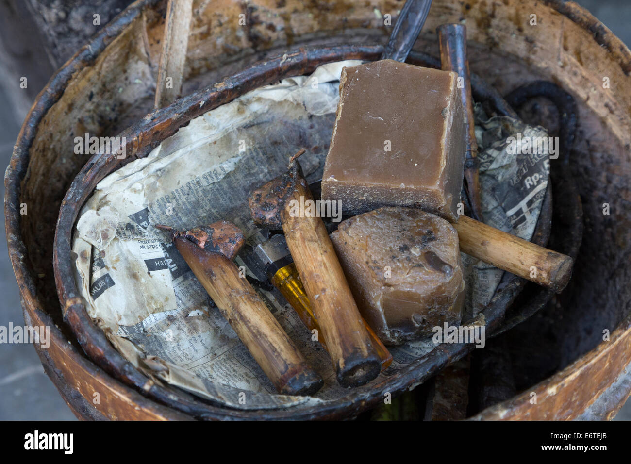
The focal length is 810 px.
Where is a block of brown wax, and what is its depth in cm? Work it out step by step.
Position in the image: (396, 140)
Opposite edges: (389, 205), (406, 64)
Apparent size = sqrt((406 - 389)^2 + (205 - 64)^2) = 142 px
Physical size ≈ 7.6 cm
Distance = focal length * physical size / apparent size = 810 * 7.6 / 142 = 43.4 cm
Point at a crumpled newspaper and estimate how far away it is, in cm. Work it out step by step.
Position in the image: (220, 189)
Opposite edges: (84, 291), (538, 132)
Apparent size = sqrt((538 - 84)^2 + (291 - 132)^2) = 481 px
Physical size ≈ 27.9 cm
Distance = focal length * physical size / apparent size = 810 * 27.9 / 481 = 47.0 cm
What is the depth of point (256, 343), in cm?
41.7
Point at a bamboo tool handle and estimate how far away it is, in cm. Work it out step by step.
Position in the image: (318, 274)
Opposite edges: (276, 178), (365, 382)
Apparent size = sqrt((365 - 276)^2 + (382 - 178)^2) = 223 px
Physical size ≈ 11.7 cm
Distance = focal length * physical size / apparent size = 810 * 11.7 / 223 = 42.5 cm
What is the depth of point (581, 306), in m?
0.526
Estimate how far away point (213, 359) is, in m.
0.442
